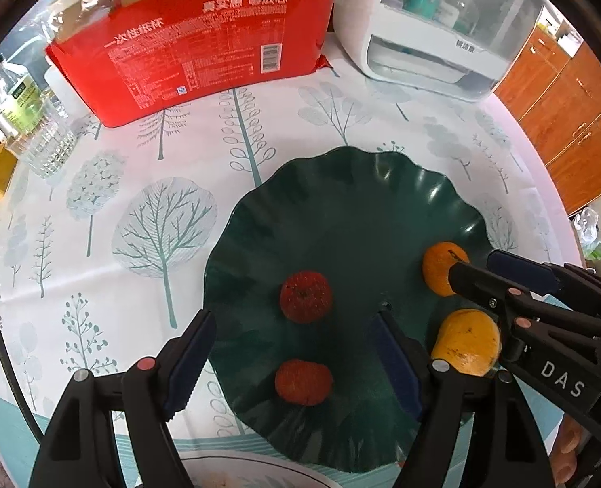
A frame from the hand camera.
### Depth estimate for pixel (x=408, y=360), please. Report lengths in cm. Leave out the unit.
7.6

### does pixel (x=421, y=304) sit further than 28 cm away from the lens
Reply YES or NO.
NO

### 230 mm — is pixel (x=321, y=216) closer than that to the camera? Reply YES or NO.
YES

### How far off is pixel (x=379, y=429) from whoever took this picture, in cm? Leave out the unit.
13.3

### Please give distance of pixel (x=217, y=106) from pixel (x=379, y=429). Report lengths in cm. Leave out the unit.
32.8

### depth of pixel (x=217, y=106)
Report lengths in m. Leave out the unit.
0.227

